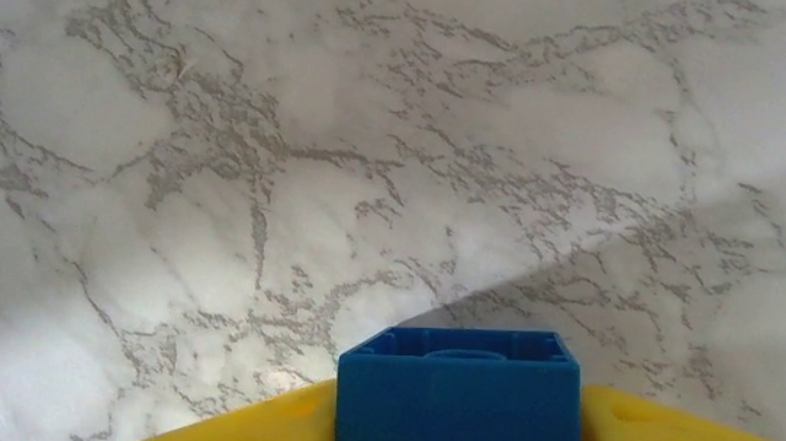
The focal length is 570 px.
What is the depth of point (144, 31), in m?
0.118
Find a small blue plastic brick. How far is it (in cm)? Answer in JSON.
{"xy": [458, 419], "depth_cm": 7.6}
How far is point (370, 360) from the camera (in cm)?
7.8
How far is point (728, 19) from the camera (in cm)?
10.7
